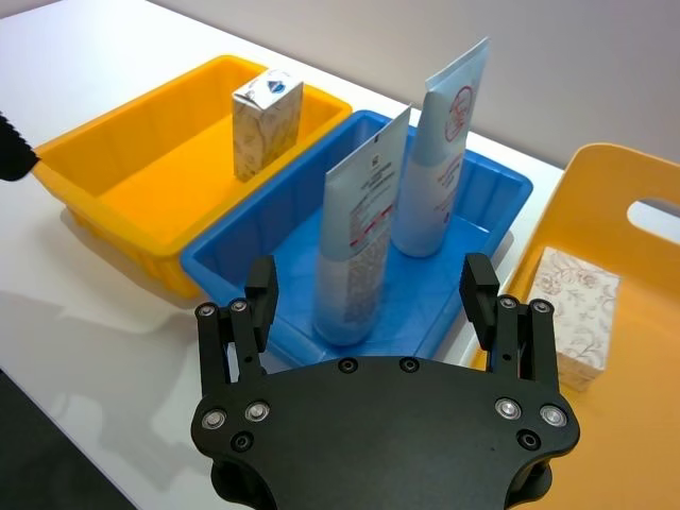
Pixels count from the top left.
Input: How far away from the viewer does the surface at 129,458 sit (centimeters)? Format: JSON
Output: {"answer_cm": 27}
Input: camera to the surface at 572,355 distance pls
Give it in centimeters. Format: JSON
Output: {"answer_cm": 30}
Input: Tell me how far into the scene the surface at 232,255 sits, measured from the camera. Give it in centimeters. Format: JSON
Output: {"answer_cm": 32}
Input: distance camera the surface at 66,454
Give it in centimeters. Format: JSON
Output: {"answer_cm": 87}
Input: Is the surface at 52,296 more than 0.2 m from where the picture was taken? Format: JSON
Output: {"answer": true}
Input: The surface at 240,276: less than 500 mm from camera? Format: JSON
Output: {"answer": true}
